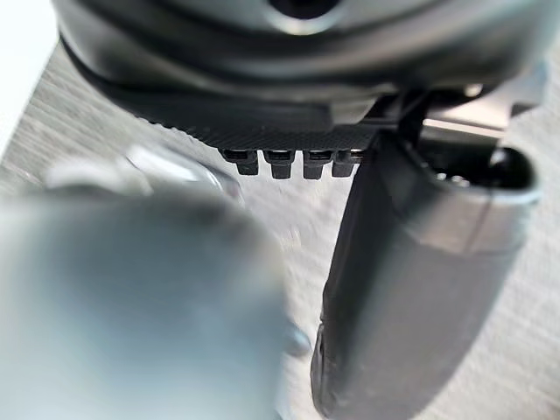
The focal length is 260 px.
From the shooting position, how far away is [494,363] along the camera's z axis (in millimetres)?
704

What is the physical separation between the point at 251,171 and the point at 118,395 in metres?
0.134

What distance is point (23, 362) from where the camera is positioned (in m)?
0.128

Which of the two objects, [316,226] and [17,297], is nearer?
[17,297]

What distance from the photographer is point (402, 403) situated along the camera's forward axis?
0.255ft

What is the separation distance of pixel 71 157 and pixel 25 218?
0.563 metres

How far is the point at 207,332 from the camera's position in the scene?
0.421ft

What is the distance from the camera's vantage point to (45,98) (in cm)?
54.6

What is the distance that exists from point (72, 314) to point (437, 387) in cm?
13.1

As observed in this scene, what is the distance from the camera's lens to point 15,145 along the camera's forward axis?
22.07 inches

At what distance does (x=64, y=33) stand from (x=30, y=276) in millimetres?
112

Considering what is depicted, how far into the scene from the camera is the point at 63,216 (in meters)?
0.140

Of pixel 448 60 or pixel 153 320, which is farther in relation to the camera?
pixel 153 320

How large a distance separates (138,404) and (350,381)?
4.84 inches

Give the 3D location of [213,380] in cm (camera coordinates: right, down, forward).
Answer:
(-3.5, 7.2, 11.9)

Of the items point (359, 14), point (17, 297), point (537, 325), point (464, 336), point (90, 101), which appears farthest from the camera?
point (537, 325)

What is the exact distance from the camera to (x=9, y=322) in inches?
3.76

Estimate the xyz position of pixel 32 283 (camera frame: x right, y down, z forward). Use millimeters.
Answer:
(-108, 26, 108)

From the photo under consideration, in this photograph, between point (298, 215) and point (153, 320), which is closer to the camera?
point (153, 320)

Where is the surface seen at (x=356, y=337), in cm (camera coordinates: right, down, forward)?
(1.7, 3.0, 6.8)

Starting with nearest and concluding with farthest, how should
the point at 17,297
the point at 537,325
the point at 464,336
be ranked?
the point at 464,336 → the point at 17,297 → the point at 537,325

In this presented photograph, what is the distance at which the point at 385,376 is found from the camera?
0.235 ft

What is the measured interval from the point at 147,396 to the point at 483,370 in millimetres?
880
